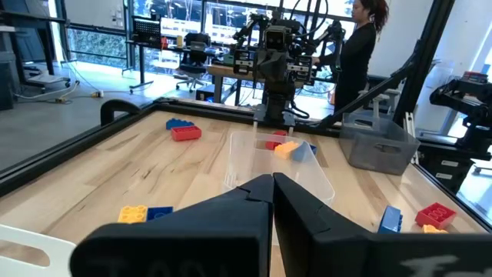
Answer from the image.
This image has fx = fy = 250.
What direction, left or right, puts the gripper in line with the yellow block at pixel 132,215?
left
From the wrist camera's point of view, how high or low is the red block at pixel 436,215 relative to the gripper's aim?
down: 7.6 in
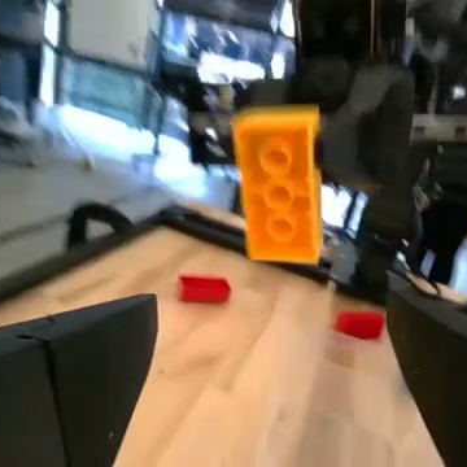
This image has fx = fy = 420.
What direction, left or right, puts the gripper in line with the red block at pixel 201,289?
left
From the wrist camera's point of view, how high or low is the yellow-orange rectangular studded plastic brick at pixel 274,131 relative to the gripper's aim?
up: 1.5 in
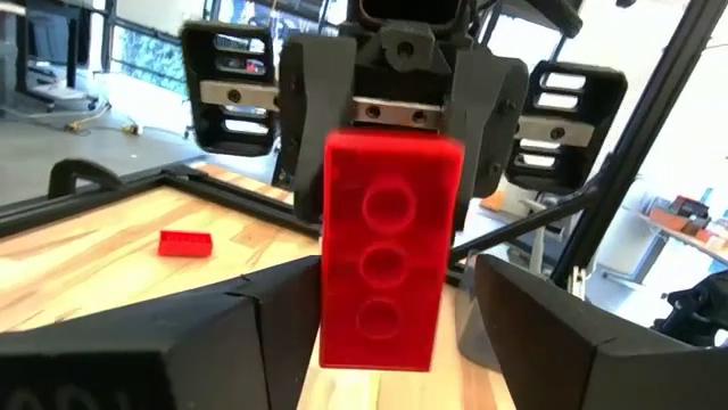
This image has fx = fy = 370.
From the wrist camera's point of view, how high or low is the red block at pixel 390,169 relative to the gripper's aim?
up: 1.3 in
